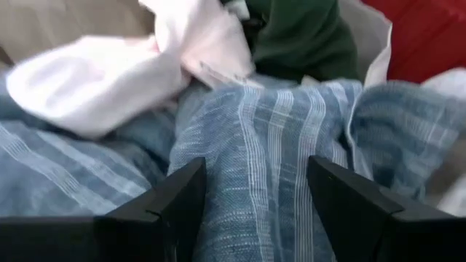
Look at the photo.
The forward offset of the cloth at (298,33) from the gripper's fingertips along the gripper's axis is 12 centimeters.
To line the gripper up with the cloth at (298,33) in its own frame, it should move 5 centimeters right and 6 centimeters up.
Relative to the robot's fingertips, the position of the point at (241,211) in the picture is lower.
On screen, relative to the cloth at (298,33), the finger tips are lower.
